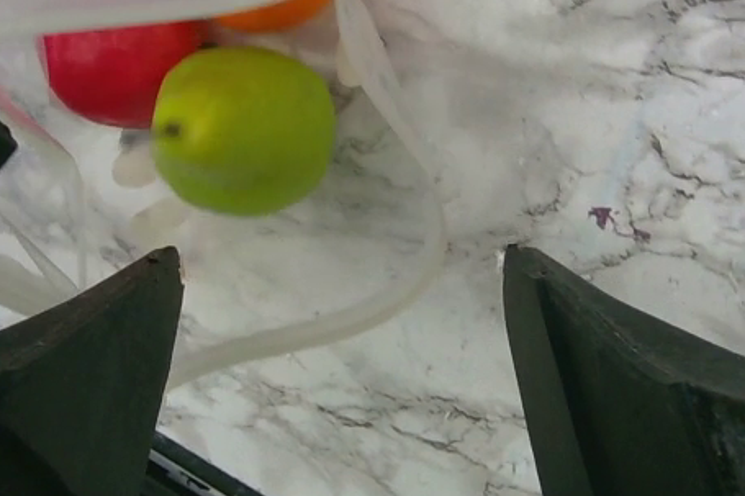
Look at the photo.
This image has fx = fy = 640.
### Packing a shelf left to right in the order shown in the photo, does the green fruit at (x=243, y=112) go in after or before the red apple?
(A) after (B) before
(A)

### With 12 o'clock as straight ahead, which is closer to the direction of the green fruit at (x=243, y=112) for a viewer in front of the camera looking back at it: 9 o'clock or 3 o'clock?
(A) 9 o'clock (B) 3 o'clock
(B)

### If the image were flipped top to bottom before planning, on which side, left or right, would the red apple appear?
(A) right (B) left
(B)

